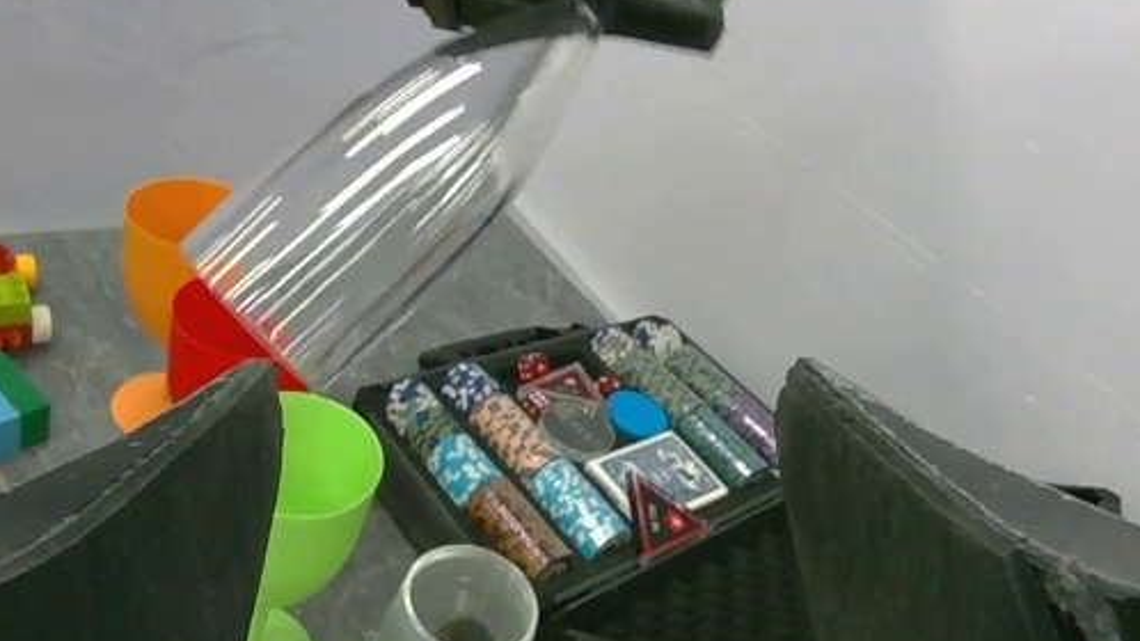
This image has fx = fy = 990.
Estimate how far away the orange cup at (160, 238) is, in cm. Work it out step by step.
Real size ≈ 8.9 cm
Edges: (132, 306), (186, 177)
Apparent size = √((186 − 132)² + (306 − 177)²) = 140 px
Distance from the camera = focal length × real size ÷ apparent size = 990 × 8.9 ÷ 140 = 62.9 cm
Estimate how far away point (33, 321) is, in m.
0.691
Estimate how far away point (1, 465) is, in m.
0.614
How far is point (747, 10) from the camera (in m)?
0.851
